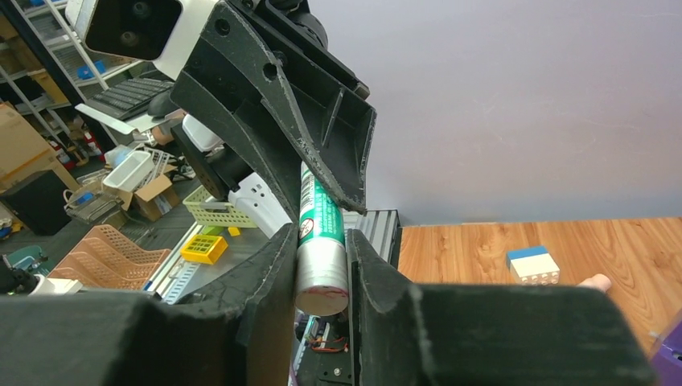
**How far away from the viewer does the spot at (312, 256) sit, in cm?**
12.4 cm.

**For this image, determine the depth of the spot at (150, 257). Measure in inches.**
62.5 in.

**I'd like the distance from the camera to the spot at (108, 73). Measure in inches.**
148.9 in.

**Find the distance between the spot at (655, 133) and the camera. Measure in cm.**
57.8 cm.

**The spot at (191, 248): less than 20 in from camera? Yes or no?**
No.

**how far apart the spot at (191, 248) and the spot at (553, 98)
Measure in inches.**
33.3 in.

